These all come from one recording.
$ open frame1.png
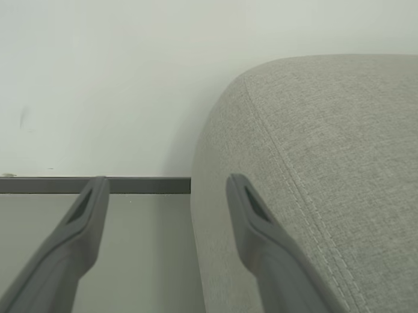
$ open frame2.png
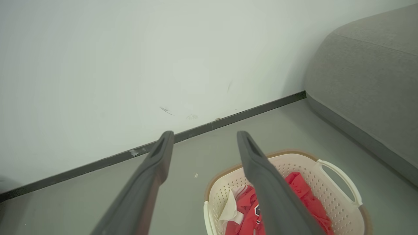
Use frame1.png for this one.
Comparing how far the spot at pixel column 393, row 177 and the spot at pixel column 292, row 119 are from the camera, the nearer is the spot at pixel column 393, row 177.
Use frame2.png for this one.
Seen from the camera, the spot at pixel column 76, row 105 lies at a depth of 49.5 cm.
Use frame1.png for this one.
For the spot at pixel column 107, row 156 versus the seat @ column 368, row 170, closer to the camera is the seat @ column 368, row 170.
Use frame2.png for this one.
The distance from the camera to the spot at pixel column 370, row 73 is 38.3 cm.
